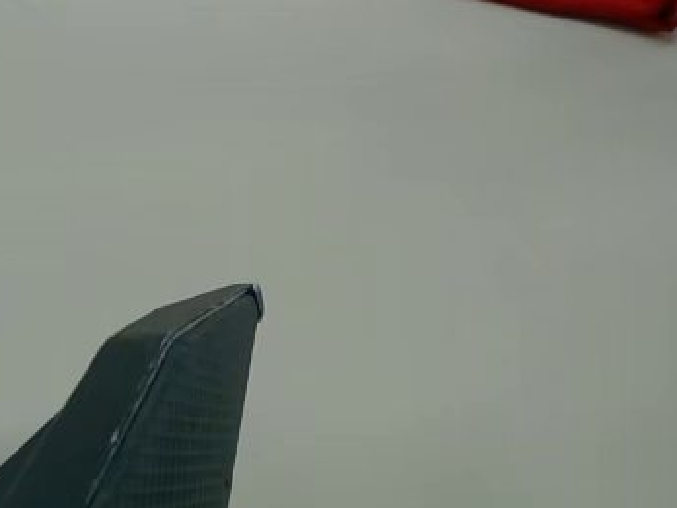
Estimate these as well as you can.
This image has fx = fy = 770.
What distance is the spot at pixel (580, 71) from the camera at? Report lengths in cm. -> 35.7cm
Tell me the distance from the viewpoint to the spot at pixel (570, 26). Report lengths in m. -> 0.389m
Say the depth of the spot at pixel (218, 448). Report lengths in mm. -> 86mm
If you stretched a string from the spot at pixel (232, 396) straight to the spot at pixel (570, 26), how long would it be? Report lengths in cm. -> 35.3cm
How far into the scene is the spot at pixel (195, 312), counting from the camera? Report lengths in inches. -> 3.4in
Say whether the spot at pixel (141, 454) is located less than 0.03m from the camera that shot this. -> no
